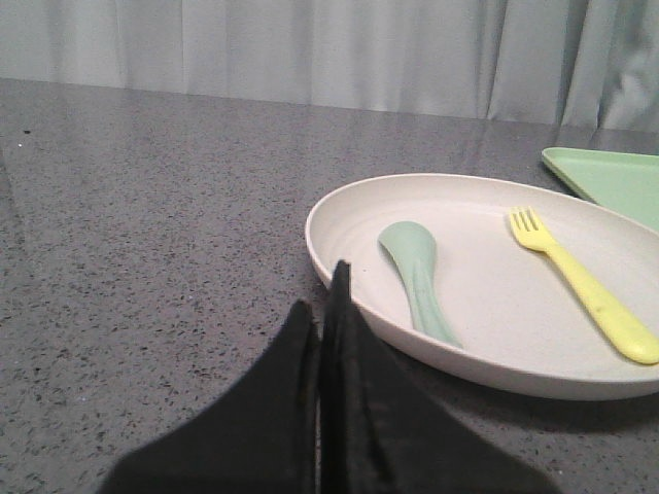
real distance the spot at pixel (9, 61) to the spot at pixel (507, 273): 74 centimeters
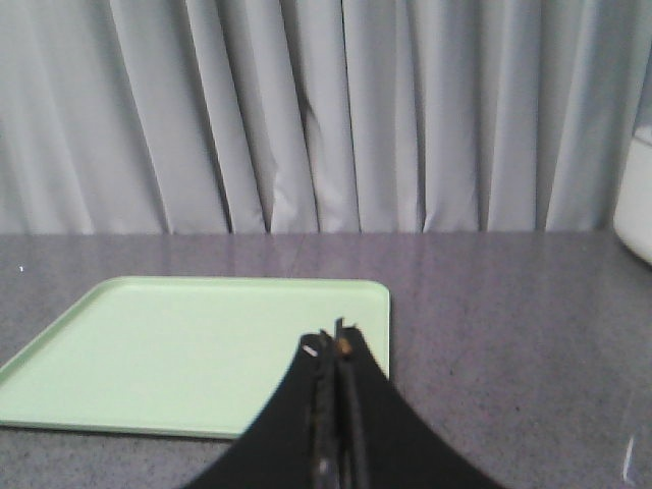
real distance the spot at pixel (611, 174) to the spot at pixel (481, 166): 19 centimeters
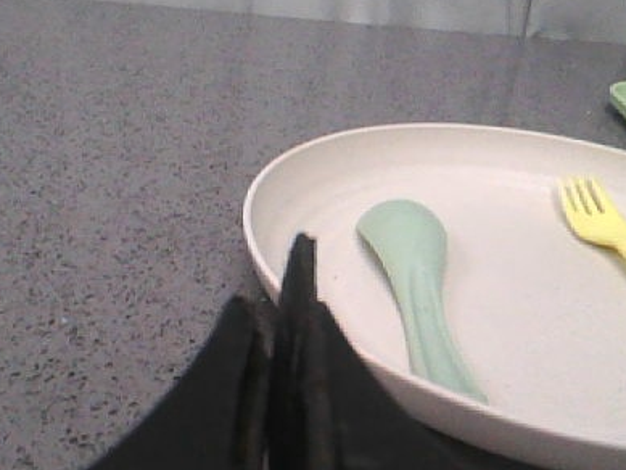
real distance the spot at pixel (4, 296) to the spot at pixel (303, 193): 13 centimeters
